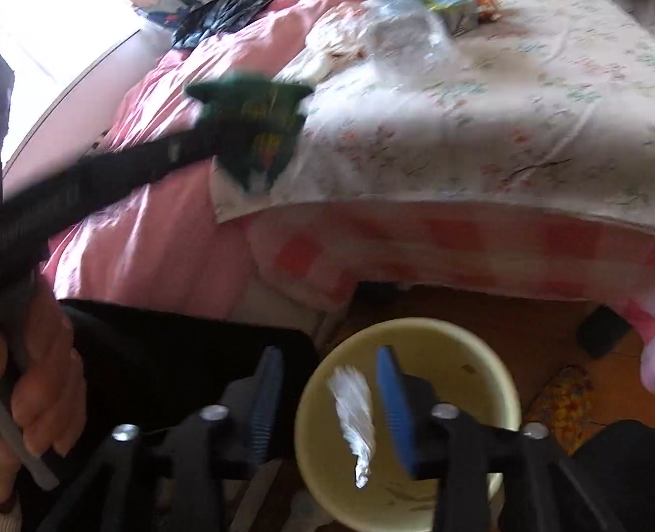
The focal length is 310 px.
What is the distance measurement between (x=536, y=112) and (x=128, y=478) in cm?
22.8

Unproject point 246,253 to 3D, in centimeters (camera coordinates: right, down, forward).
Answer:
(-10.1, -1.6, 37.0)

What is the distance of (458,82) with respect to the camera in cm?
16.8

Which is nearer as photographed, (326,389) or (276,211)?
(326,389)

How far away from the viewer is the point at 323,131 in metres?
0.215

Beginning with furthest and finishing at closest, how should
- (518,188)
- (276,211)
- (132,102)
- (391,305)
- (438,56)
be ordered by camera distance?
(132,102)
(391,305)
(276,211)
(438,56)
(518,188)

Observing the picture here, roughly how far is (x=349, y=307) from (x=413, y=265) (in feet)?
0.787

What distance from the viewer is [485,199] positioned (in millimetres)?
189

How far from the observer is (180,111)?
0.340 meters

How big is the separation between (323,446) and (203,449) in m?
0.282

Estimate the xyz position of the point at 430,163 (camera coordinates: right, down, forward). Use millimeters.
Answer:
(69, -70, 189)

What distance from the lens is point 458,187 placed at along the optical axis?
0.195 metres

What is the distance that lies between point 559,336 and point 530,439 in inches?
18.49

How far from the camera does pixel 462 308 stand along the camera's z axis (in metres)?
0.504

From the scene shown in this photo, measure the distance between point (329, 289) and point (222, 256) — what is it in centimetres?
17.4

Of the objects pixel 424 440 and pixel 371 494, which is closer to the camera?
pixel 424 440

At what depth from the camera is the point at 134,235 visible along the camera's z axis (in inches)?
10.95

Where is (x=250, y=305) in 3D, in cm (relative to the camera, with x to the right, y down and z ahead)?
(-10.2, 5.1, 39.3)

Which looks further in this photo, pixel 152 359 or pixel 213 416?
pixel 152 359

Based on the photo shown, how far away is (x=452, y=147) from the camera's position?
0.170 m

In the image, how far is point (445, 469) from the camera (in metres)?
0.058

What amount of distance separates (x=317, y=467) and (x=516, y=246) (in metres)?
0.294

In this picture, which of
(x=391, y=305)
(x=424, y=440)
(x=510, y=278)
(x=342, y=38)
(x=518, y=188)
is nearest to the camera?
(x=424, y=440)
